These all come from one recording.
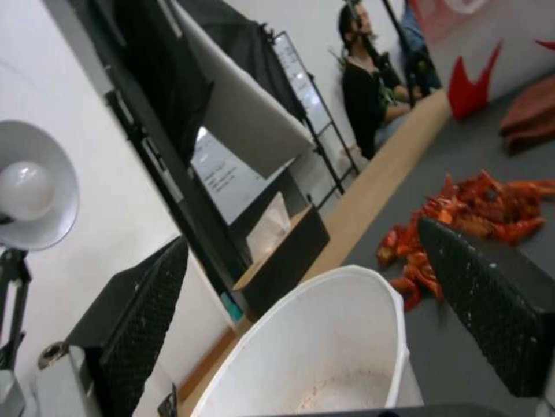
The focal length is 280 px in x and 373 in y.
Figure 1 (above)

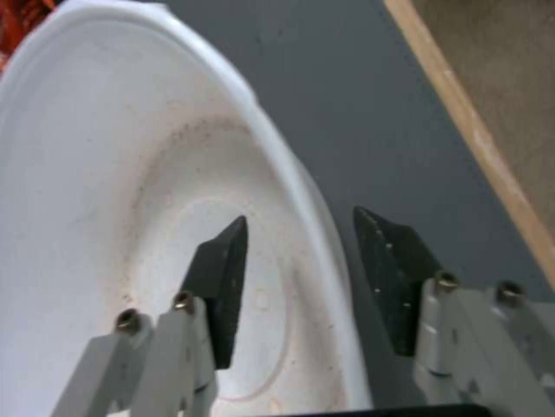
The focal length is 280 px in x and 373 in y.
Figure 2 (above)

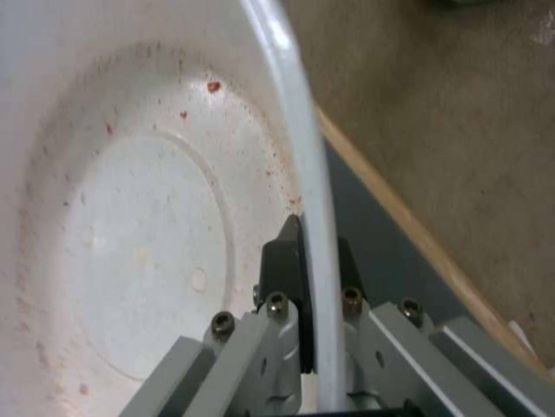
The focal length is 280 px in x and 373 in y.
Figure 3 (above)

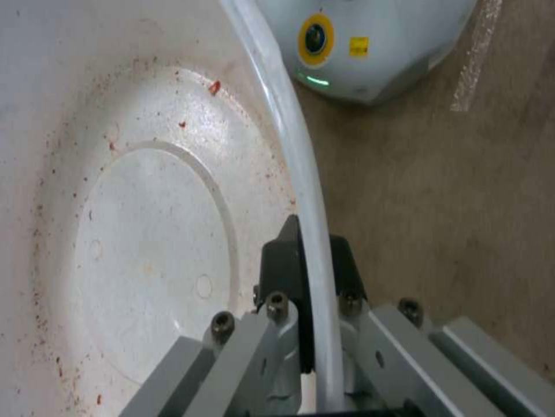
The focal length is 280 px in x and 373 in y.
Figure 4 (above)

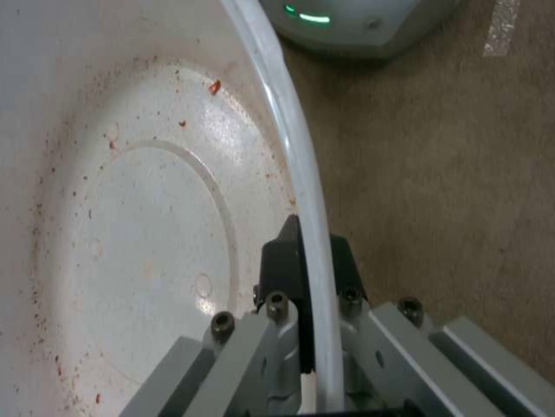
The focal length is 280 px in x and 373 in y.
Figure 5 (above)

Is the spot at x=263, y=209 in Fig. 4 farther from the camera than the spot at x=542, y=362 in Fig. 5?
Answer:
no
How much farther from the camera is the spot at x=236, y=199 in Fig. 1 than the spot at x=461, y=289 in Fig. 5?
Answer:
188.7cm
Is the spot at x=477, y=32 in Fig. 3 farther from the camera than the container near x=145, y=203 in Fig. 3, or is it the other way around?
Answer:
the spot at x=477, y=32 in Fig. 3
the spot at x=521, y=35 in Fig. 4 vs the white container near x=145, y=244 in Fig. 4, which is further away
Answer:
the spot at x=521, y=35 in Fig. 4
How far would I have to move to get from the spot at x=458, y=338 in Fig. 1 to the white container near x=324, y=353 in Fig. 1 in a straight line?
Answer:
14.4cm
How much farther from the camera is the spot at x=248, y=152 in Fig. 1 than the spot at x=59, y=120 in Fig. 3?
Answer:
107.0cm
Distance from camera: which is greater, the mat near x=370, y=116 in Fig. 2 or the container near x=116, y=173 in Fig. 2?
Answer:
the container
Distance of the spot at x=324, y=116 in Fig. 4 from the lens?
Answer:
88.8cm
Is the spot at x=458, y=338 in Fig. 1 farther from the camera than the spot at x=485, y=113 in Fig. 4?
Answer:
no
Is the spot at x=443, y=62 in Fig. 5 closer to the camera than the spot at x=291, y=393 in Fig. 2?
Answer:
no
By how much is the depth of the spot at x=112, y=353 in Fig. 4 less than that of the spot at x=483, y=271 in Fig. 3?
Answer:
61.5cm
